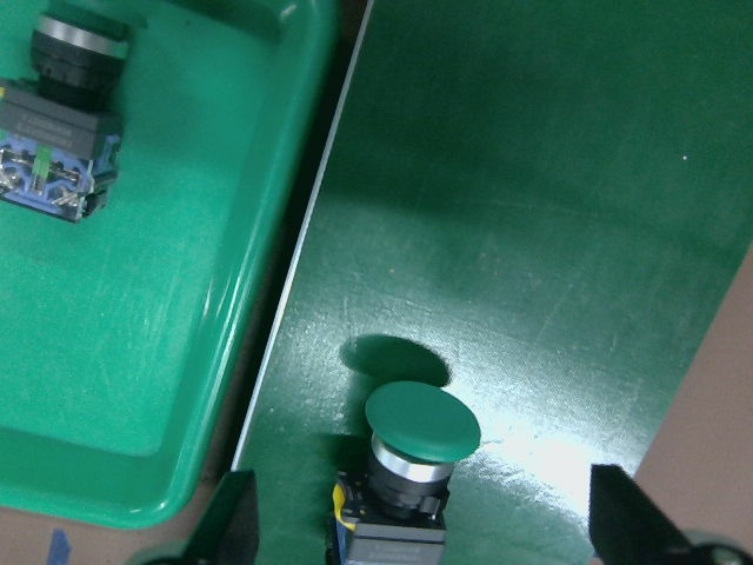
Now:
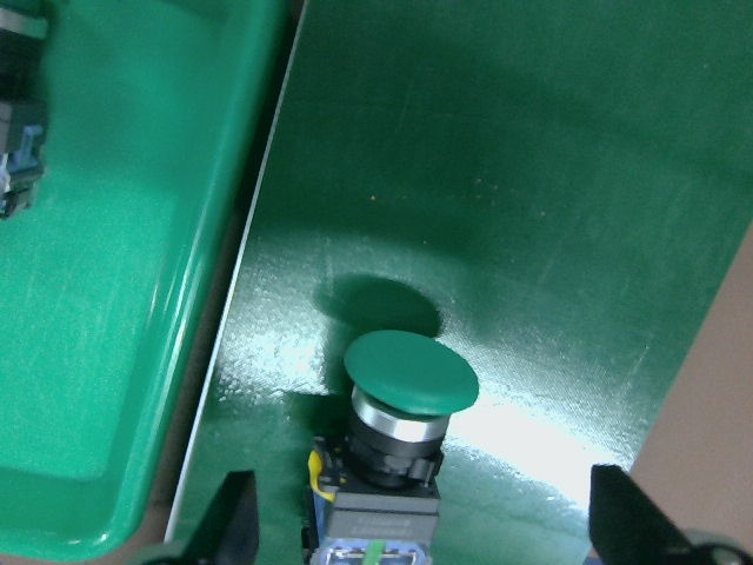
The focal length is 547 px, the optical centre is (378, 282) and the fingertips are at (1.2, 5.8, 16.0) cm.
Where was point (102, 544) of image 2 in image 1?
[161, 512]
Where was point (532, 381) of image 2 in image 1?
[530, 425]
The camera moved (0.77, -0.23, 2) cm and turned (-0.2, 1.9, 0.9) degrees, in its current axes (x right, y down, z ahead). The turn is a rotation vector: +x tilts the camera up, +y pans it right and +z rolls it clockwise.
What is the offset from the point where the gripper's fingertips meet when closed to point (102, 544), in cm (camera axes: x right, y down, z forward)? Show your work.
Match in image 1: (161, 512)
Lens distortion: small
Without the rotation = (161, 512) rotated by (0.2, -1.9, -0.9) degrees = (144, 516)
Shift in x = 144 - 102 = 42 px
Pixels from centre = 144 - 378 = -234 px
Depth = (focal length * move right - pixels from centre * move ahead) / shift = (547 * 0.77 - (-234) * 2) / 42 = (421.19 - (-468)) / 42 = 889.19 / 42 = 21.2 cm
Right of the camera = (x - centre x) * depth / focal length = (102 - 378) * 21.2 / 547 = -10.7 cm
Down from the camera = (y - centre y) * depth / focal length = (544 - 282) * 21.2 / 547 = 10.2 cm
Offset = (right, down, depth) - fingertips = (-10.7, 10.2, 21.2) - (1.2, 5.8, 16.0) = (-11.9, 4.4, 5.2) cm
If I closed now, would that point be between the fingertips? no
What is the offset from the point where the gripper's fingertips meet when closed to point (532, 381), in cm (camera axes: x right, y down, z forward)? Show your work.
Match in image 1: (530, 425)
Lens distortion: too large to triangulate
Depth ~ 18.0 cm
Right of the camera = (x - centre x) * depth / focal length = (532 - 378) * 18.0 / 547 = 5.1 cm
Down from the camera = (y - centre y) * depth / focal length = (381 - 282) * 18.0 / 547 = 3.3 cm
Offset = (right, down, depth) - fingertips = (5.1, 3.3, 18.0) - (1.2, 5.8, 16.0) = (3.9, -2.5, 2.0) cm
If I closed now, would that point be between the fingertips? no
